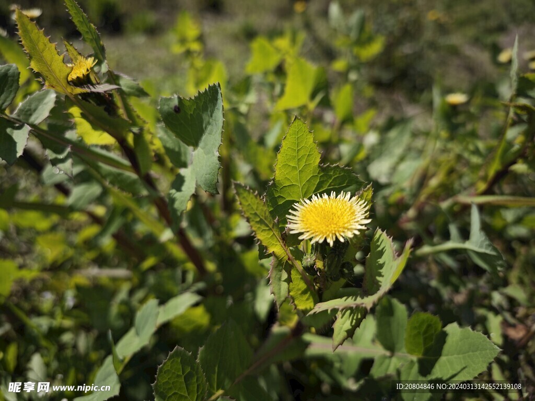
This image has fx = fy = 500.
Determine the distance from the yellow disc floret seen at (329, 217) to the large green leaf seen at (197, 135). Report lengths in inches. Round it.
2
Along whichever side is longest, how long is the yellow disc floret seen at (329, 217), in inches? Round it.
1
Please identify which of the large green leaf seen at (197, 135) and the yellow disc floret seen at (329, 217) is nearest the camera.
yellow disc floret
